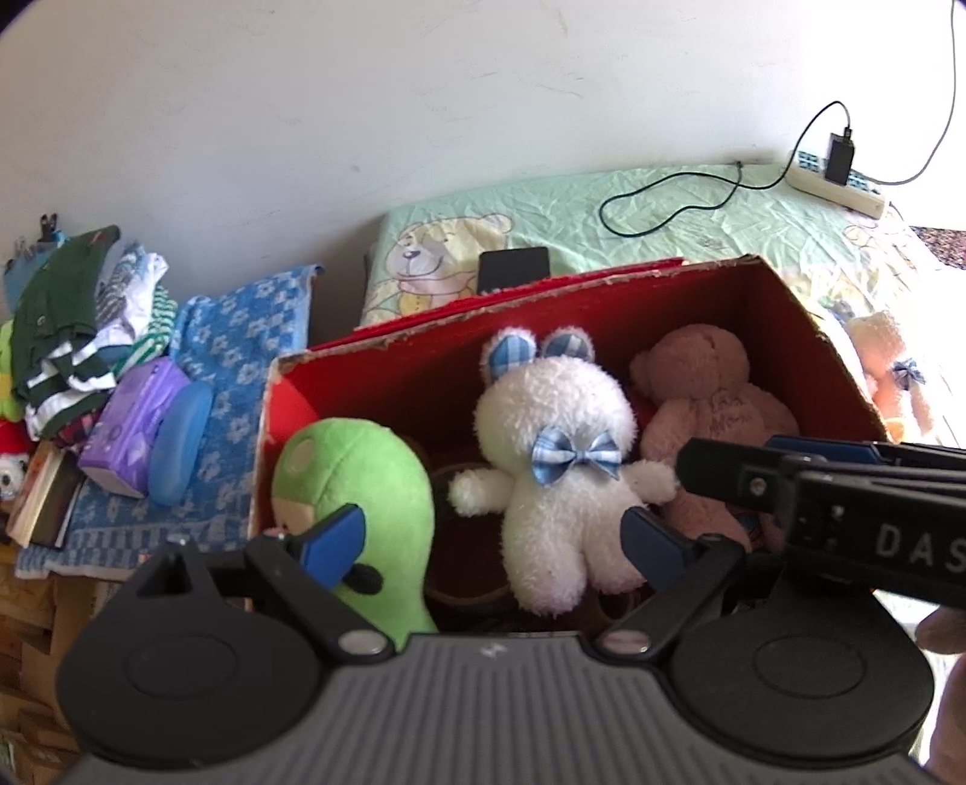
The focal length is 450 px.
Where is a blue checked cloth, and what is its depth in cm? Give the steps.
Position in the image: (555, 453)
Edge pixels: (531, 457), (618, 449)
Size in the image = sqrt((618 - 531)^2 + (457 - 449)^2) = 87 px
Physical size ≈ 4.0 cm
Distance from the camera = focal length * physical size / size in the image = 450 * 4.0 / 87 = 20.7 cm
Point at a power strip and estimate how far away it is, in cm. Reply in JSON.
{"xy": [820, 186], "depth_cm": 45.2}
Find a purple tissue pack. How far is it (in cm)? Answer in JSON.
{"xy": [115, 456], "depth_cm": 32.3}
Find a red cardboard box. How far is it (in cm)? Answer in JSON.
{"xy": [407, 374], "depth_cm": 25.0}
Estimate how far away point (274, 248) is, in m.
0.592
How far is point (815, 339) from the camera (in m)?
0.184
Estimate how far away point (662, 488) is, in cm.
19.8
